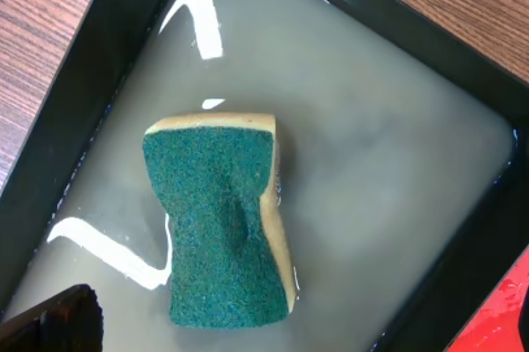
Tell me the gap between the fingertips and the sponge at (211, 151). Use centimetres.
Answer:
Something like 9.3 centimetres.
